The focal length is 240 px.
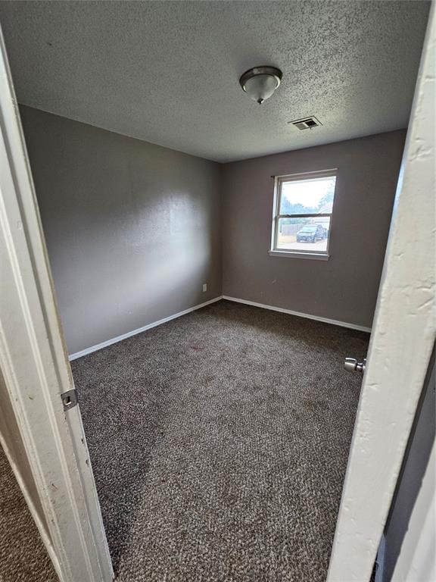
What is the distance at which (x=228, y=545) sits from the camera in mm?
1090

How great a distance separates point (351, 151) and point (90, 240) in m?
3.13

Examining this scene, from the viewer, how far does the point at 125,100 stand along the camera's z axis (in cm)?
191

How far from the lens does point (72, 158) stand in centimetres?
233

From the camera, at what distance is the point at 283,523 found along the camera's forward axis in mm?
1171

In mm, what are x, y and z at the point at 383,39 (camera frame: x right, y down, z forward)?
(881, -1341, 1296)

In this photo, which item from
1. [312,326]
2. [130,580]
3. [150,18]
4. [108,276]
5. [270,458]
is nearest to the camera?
[130,580]

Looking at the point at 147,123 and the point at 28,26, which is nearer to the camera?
the point at 28,26

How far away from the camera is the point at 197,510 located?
122 cm

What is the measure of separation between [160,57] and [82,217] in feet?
5.28

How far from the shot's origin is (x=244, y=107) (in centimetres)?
201

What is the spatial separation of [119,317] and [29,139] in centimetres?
188

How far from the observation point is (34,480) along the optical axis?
33.7 inches

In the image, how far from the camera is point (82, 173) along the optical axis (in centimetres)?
242

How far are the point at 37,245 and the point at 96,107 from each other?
2089mm

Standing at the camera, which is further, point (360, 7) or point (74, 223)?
point (74, 223)

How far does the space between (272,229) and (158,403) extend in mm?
2853

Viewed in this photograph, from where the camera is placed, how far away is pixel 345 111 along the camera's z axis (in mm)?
2111

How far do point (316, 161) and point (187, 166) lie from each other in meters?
1.71

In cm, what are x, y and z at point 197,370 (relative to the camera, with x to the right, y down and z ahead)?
(-20, 77, 238)

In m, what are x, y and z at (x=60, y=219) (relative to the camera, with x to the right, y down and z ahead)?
(-1.52, -0.69, 2.34)

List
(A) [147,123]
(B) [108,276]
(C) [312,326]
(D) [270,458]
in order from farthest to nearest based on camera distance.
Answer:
(C) [312,326], (B) [108,276], (A) [147,123], (D) [270,458]

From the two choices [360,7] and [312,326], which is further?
[312,326]
